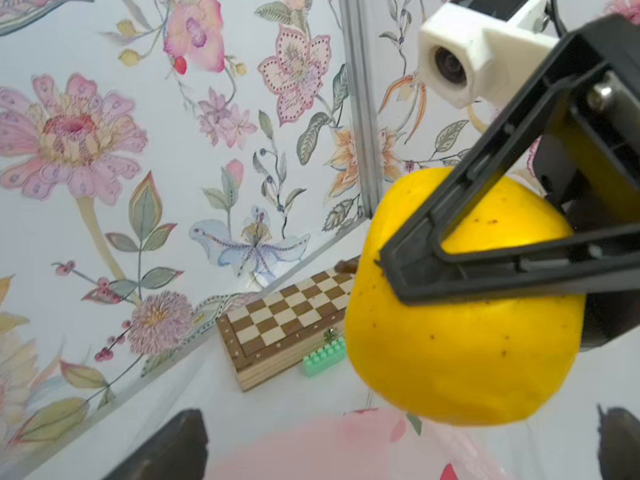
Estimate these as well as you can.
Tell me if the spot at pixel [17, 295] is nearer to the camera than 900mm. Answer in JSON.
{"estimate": true}
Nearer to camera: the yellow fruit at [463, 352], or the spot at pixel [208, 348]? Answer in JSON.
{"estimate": "yellow fruit at [463, 352]"}
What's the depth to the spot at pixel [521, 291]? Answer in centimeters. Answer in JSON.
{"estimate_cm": 8.4}
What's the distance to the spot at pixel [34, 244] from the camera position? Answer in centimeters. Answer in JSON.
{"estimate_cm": 52.5}
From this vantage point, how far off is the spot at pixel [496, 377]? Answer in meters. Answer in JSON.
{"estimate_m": 0.094}
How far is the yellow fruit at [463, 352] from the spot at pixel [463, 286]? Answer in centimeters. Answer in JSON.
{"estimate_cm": 1.7}
